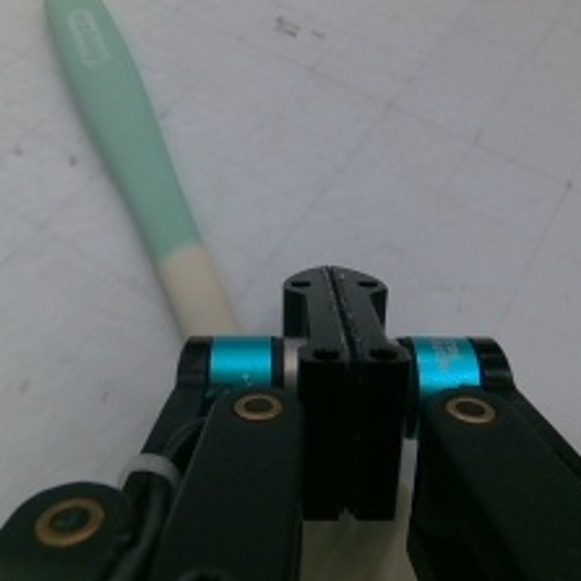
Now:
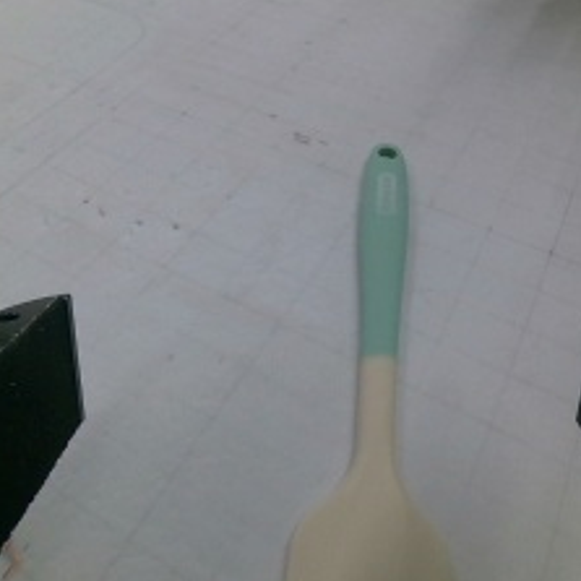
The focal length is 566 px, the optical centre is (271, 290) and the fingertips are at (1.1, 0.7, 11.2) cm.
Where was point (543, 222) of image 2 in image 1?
out of view
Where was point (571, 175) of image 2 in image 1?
out of view
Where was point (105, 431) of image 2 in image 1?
out of view
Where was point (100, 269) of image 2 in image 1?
out of view
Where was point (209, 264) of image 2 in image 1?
[113, 225]
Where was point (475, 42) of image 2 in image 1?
out of view
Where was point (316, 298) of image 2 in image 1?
[274, 292]
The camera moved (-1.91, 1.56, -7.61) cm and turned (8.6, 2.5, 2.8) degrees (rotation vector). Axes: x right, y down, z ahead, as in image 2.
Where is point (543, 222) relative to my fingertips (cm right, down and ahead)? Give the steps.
In image 1: out of view, so can't triangulate
Depth by eye ≈ 22.1 cm
Right of the camera = (x - centre x) * depth / focal length = (543 - 271) * 22.1 / 566 = 10.6 cm
Down from the camera = (y - centre y) * depth / focal length = (222 - 290) * 22.1 / 566 = -2.7 cm
Offset = (right, down, depth) - fingertips = (10.6, -2.7, 22.1) - (1.1, 0.7, 11.2) = (9.5, -3.4, 10.9) cm
Between the fingers? no
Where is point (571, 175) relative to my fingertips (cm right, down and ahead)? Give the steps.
In image 1: out of view, so can't triangulate
Depth by eye ≈ 23.9 cm
Right of the camera = (x - centre x) * depth / focal length = (571 - 271) * 23.9 / 566 = 12.7 cm
Down from the camera = (y - centre y) * depth / focal length = (175 - 290) * 23.9 / 566 = -4.9 cm
Offset = (right, down, depth) - fingertips = (12.7, -4.9, 23.9) - (1.1, 0.7, 11.2) = (11.6, -5.6, 12.7) cm
Between the fingers? no
